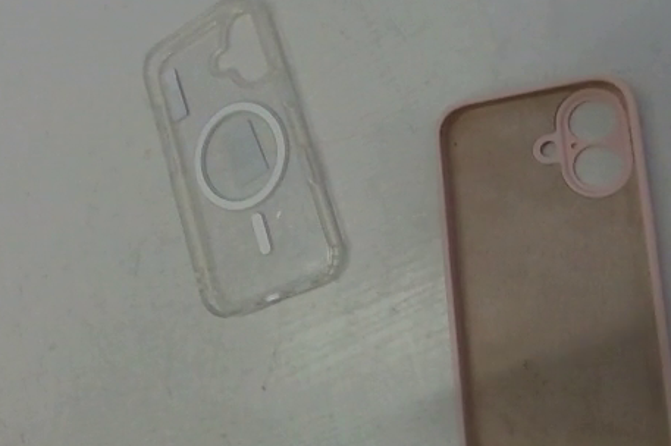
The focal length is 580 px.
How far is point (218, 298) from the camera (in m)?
0.278
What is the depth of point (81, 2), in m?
0.304
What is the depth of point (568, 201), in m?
0.208
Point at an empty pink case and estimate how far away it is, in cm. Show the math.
Pixel: (557, 294)
Edge pixels: (450, 304), (661, 280)
Size in the image = sqrt((661 - 450)^2 + (304 - 280)^2) = 212 px
Actual size: about 7.4 cm
Depth = focal length * actual size / size in the image = 580 * 7.4 / 212 = 20.2 cm
